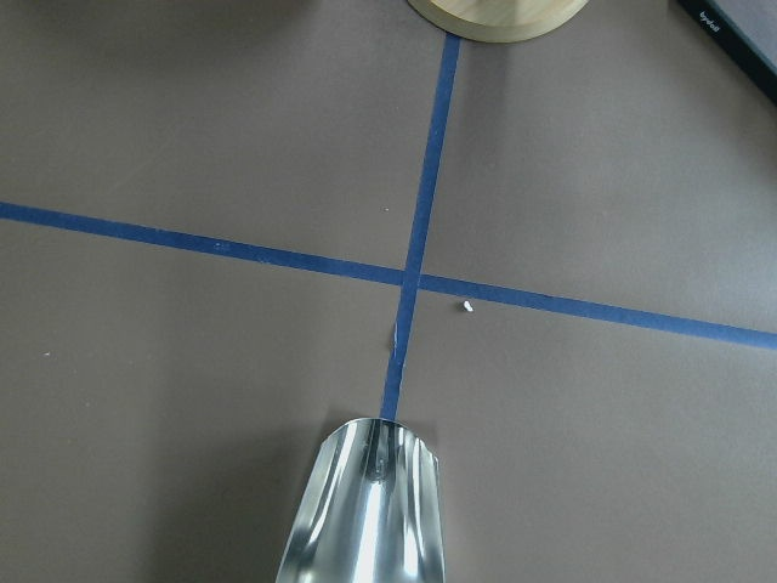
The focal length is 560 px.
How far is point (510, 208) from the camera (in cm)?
35.7
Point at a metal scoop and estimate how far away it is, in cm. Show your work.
Location: (368, 527)
Opposite edges: (301, 501), (438, 501)
Apparent span = 438 - 301 = 137 px
True span ≈ 8.2 cm
Distance from the camera = focal length · true span / apparent span = 560 · 8.2 / 137 = 33.5 cm
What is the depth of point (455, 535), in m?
0.354
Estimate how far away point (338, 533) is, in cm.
32.5
